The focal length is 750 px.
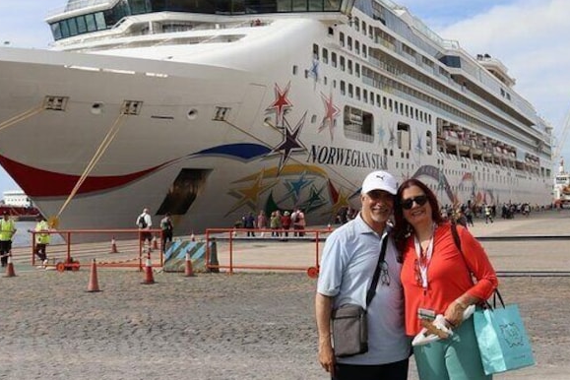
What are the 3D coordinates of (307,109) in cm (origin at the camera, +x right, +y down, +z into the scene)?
(92, -326, 3037)

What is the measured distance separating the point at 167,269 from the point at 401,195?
550 inches

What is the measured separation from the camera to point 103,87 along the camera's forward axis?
2268 centimetres

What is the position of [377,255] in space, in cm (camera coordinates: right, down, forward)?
(46, 32, 372)

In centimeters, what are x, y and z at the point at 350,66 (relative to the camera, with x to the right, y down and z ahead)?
(325, -608, 3686)

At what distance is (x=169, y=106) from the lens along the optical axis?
78.9 ft

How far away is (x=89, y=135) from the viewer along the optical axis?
23.4 m

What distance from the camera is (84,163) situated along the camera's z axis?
24280 millimetres

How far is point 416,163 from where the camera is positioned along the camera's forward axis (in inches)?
1854

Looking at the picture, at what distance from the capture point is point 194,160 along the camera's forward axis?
25.8 meters

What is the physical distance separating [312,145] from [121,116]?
972 centimetres

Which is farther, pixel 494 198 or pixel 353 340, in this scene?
pixel 494 198

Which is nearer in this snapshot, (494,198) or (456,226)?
(456,226)

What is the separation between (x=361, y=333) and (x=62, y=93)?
20.3 m

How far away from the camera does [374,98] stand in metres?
40.0

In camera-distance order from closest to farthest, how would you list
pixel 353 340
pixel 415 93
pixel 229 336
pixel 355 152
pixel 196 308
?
pixel 353 340 → pixel 229 336 → pixel 196 308 → pixel 355 152 → pixel 415 93

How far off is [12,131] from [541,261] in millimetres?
15670

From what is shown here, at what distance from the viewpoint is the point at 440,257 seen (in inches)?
143

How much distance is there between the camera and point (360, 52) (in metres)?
38.7

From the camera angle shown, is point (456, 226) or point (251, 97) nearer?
point (456, 226)

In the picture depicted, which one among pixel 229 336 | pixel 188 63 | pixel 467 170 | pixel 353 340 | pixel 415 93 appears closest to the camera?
pixel 353 340

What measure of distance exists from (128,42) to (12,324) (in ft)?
69.3

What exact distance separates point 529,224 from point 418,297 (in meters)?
42.5
